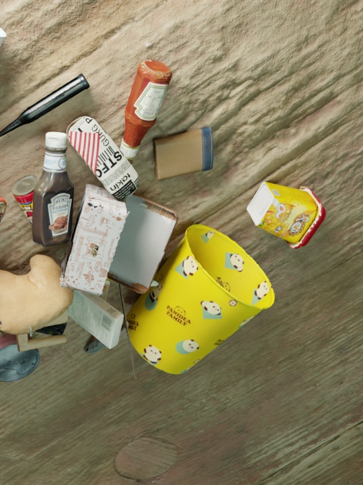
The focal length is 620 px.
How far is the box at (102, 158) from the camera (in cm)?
109.3
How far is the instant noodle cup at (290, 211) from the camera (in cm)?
130.7
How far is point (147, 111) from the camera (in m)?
1.049
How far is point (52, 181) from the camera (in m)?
1.053
